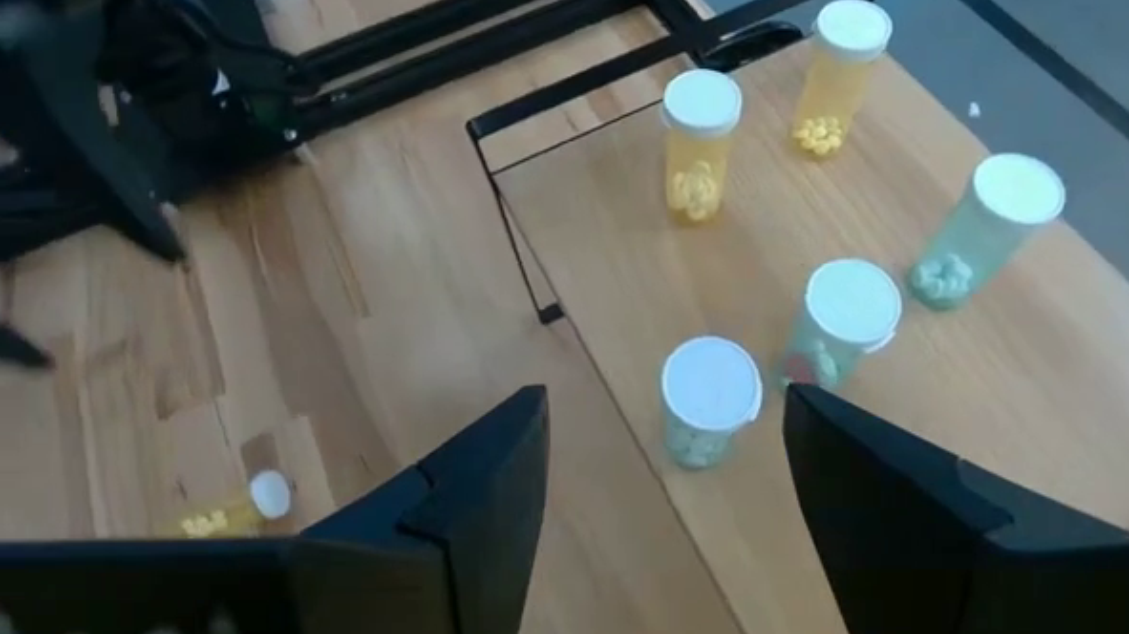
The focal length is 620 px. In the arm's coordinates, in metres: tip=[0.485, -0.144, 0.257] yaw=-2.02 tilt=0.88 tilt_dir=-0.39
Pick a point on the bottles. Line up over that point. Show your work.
Bottles: at (705, 401)
Where the gripper would land: (673, 524)
Error right in the picture ≈ 0.008 m
Error up in the picture ≈ 0.020 m
Picture right, in the arm's axes = (cos(yaw), sin(yaw)) = (cos(-2.02), sin(-2.02)) = (-0.434, -0.901)
Picture up, in the arm's axes = (-sin(yaw), cos(yaw)) = (0.901, -0.434)
Move = error right · picture right + error up · picture up = 0.008 · (-0.434, -0.901) + 0.020 · (0.901, -0.434) = (0.015, -0.016) m
Target = tip + move = (0.485, -0.144) + (0.015, -0.016) = (0.500, -0.160) m
Distance to move = √(0.015² + (-0.016)²) = 0.022 m
Lined up already (within 0.02 m)? 0.022 ≥ 0.02, so no
